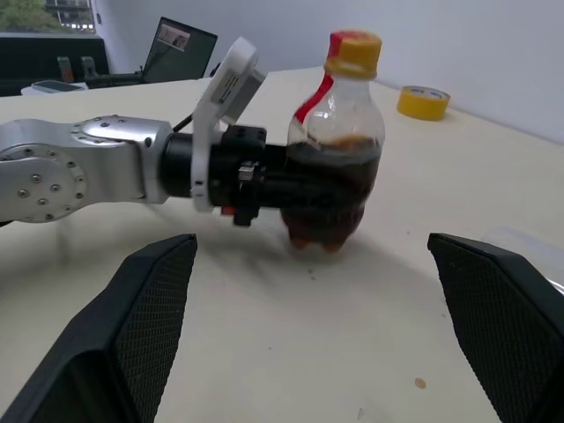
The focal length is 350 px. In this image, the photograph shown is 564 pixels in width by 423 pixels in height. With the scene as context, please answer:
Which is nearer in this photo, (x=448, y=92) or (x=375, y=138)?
(x=375, y=138)

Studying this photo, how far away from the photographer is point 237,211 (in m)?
0.243

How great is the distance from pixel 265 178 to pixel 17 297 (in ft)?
0.603

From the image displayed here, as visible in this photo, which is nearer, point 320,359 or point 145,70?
point 320,359

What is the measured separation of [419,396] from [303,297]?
0.092m

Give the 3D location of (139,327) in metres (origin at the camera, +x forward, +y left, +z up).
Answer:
(0.065, 0.026, -0.022)

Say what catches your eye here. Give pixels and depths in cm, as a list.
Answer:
- bottle [339,150]: 22.1 cm

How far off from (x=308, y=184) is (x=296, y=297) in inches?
3.19

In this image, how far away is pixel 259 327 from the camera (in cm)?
22.4

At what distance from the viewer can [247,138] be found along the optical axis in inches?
9.25

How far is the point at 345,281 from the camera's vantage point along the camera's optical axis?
0.861ft

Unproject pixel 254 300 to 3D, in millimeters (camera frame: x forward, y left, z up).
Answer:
(241, 16, -62)

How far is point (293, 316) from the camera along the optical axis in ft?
0.764

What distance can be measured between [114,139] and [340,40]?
155 millimetres

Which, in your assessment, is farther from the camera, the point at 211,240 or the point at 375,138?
the point at 211,240

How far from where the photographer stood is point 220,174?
9.05 inches

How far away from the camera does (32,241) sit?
0.270m

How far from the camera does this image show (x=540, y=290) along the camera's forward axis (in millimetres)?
66
